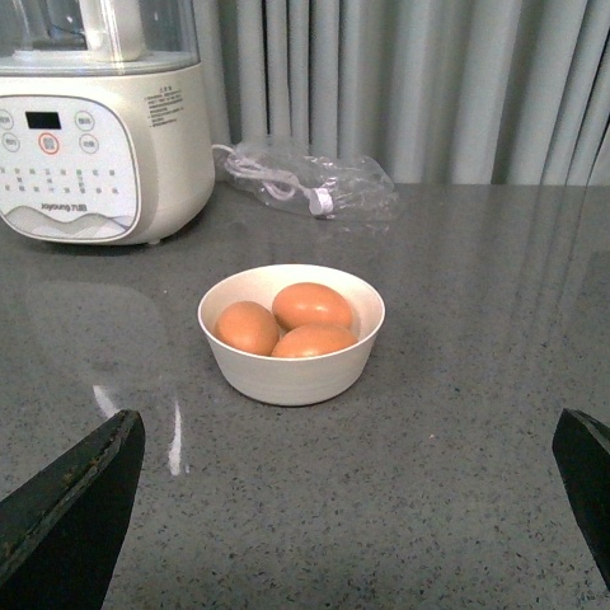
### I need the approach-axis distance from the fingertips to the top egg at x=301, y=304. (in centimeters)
22 centimeters.

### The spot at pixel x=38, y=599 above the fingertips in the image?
No.

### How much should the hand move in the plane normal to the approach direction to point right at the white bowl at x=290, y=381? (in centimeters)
1 centimeter to the left / 11 centimeters down.

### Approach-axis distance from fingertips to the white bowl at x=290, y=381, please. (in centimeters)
15 centimeters.

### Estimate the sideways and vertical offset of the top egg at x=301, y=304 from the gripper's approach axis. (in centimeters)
Move the gripper 1 centimeter left and 10 centimeters down.

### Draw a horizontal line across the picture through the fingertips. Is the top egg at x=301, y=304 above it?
Yes.

